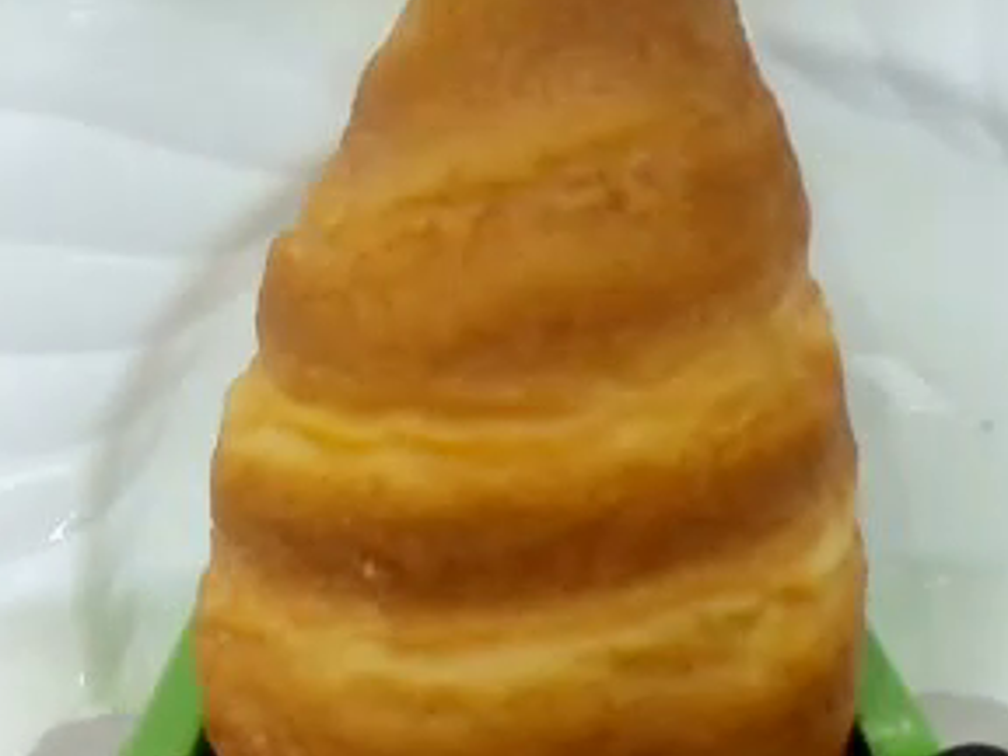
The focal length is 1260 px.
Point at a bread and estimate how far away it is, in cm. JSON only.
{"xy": [537, 614], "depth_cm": 10.1}
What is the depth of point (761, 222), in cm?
10.3
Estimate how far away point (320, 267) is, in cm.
10.7
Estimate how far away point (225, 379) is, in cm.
13.8
